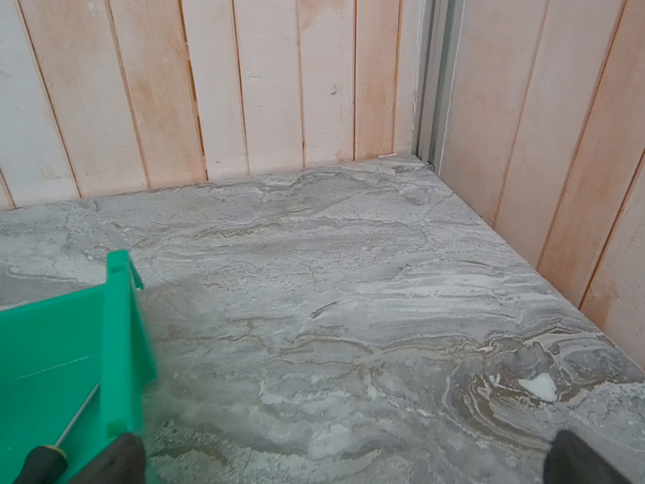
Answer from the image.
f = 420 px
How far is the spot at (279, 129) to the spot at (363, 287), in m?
It comes to 0.228 m.
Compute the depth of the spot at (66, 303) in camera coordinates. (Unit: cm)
The camera is 26.4 cm from the spot at (66, 303).
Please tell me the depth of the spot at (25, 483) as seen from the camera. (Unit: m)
0.207 m.
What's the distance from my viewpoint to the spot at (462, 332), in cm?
It's roughly 29.4 cm from the lens.
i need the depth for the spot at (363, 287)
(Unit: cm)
The camera is 33.8 cm from the spot at (363, 287).
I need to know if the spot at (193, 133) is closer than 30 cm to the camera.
No
